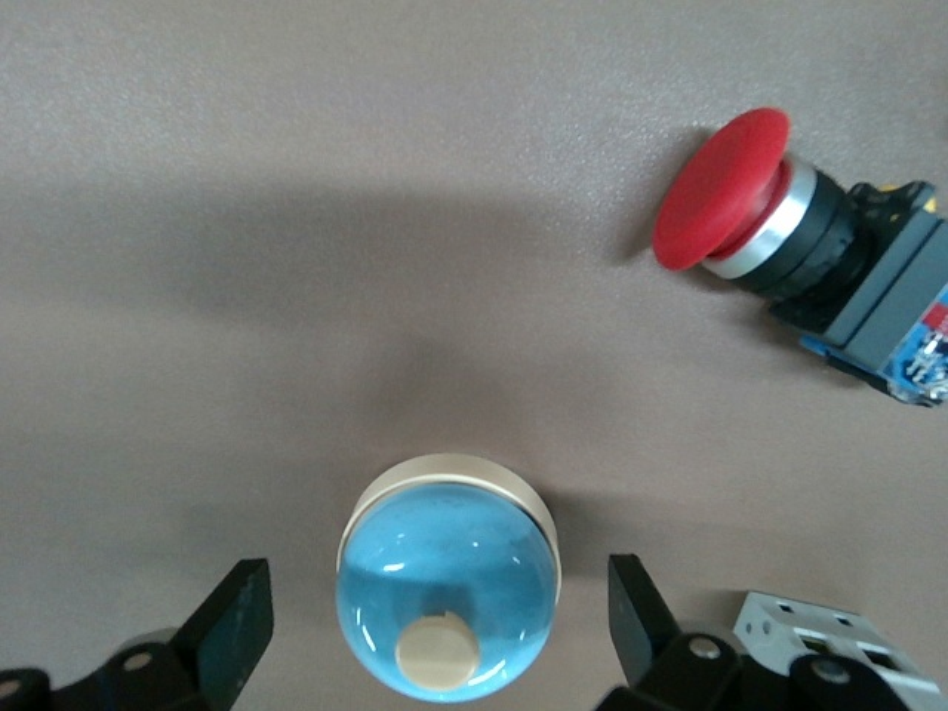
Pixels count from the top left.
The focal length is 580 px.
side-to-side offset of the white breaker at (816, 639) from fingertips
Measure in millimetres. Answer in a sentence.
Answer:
The side offset from the fingertips to the white breaker at (816, 639) works out to 103 millimeters to the right.
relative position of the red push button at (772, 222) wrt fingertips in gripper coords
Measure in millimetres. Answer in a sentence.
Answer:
The hand-frame displacement from the fingertips to the red push button at (772, 222) is 70 millimeters to the right, 92 millimeters up and 39 millimeters back.
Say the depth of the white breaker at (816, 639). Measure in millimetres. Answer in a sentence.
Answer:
From where the picture was taken, the white breaker at (816, 639) is about 154 millimeters away.
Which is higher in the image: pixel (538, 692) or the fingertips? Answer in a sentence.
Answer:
In the image, the fingertips appear higher than pixel (538, 692).
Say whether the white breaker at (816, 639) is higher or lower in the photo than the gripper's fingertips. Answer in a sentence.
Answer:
The white breaker at (816, 639) is lower in the photo.
